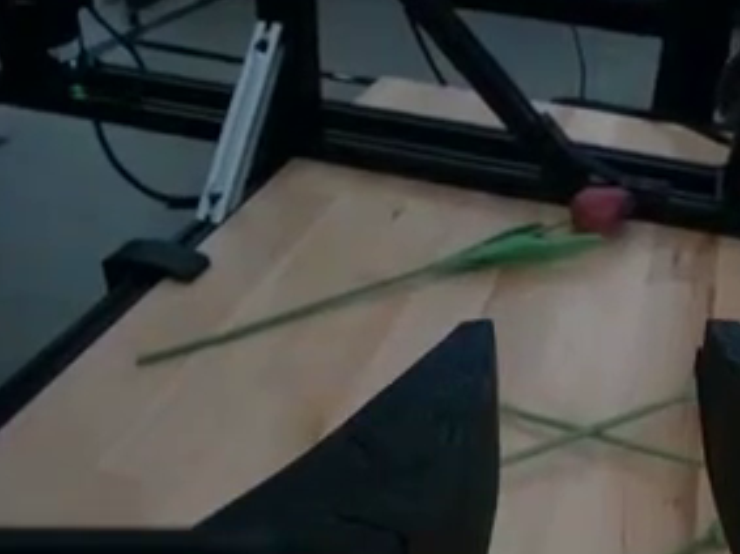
Query: What's the camera depth reading for pixel (x=296, y=179)? Tell me briefly.
Result: Roughly 0.65 meters from the viewpoint.
Query: From where this photo was taken, how far away is pixel (x=45, y=142)? Tell me briefly.
Result: Depth: 2.43 meters.
Query: I need to know if pixel (x=349, y=184) is closer than 0.9 meters to the camera.
Result: yes
Query: Any idea how far pixel (x=45, y=142) is from pixel (x=479, y=84)? Tell me briefly.
Result: Roughly 2.07 meters.
Query: Which of pixel (x=226, y=330) or pixel (x=479, y=84) is the shorter distance from the camera? Tell me briefly.
Result: Going with pixel (x=226, y=330).
